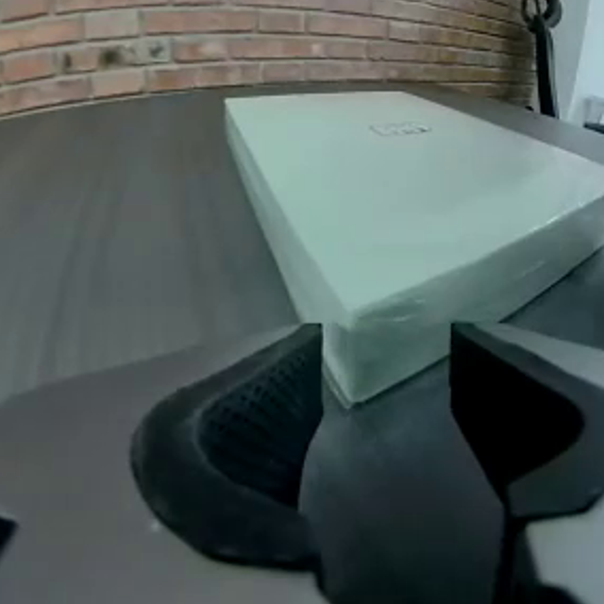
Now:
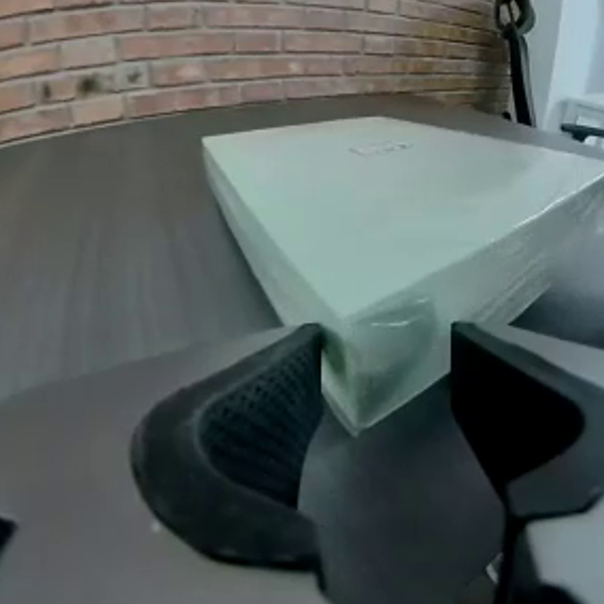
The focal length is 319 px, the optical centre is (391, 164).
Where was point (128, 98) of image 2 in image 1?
[149, 72]
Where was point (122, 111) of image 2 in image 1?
[142, 85]
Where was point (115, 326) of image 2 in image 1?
[120, 293]
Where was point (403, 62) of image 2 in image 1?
[427, 51]
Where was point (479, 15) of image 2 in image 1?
[505, 8]
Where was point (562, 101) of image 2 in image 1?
[586, 98]
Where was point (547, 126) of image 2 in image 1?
[571, 120]
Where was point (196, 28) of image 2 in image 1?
[221, 5]
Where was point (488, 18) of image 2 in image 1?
[514, 10]
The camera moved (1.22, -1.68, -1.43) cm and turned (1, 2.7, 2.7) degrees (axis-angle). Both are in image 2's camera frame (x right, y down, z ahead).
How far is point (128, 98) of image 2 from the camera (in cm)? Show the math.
Match in image 1: (149, 72)
Lens distortion: too large to triangulate
Depth ~ 54.8 cm
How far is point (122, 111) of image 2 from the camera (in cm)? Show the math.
Match in image 1: (142, 85)
Lens distortion: too large to triangulate
Depth ~ 54.6 cm
